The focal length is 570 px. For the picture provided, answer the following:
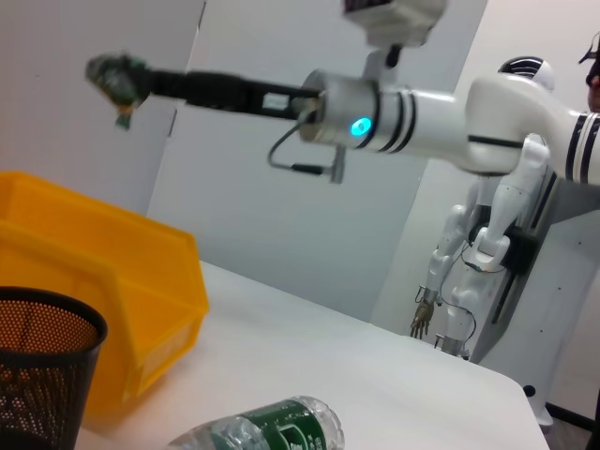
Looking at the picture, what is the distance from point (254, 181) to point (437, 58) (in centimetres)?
32.7

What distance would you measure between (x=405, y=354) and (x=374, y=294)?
188 millimetres

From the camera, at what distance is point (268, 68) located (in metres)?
0.85

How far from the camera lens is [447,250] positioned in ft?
7.78

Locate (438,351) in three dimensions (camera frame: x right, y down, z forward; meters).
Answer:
(0.202, 0.173, 0.800)

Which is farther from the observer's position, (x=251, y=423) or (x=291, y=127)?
(x=291, y=127)

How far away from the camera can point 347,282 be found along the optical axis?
3.015 feet

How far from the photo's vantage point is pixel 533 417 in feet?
2.22

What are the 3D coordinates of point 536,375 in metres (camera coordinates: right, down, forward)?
(0.849, 0.519, 2.014)

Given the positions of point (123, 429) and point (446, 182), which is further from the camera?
point (446, 182)

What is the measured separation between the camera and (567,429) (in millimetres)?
2724

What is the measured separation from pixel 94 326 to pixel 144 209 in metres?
0.57

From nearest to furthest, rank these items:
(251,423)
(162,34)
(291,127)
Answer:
(251,423) → (162,34) → (291,127)

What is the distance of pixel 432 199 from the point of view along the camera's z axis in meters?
2.62

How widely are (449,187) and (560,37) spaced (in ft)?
2.47

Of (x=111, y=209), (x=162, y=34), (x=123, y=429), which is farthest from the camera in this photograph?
(x=162, y=34)

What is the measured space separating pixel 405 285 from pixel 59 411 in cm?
249.4

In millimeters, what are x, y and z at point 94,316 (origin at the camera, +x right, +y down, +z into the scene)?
(-118, 53, 341)

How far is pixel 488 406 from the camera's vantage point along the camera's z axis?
2.200ft

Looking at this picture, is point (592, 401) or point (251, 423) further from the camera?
point (592, 401)

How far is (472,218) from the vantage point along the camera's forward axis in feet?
7.11

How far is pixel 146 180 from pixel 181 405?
46.8 centimetres

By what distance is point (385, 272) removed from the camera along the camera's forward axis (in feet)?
3.00
